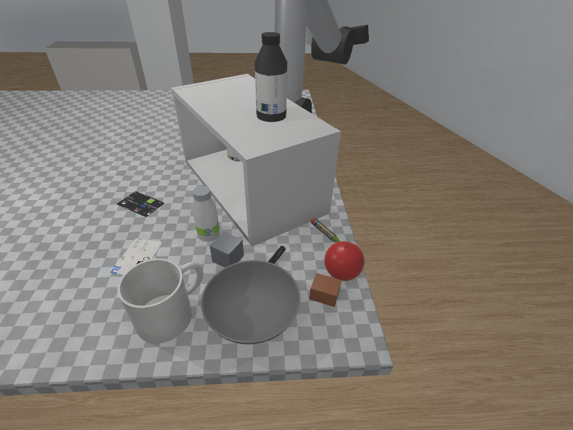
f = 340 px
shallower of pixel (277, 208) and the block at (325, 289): The block at (325, 289).
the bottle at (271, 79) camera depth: 57.3 cm.
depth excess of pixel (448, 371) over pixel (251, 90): 64.2 cm.
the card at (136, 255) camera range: 61.7 cm.
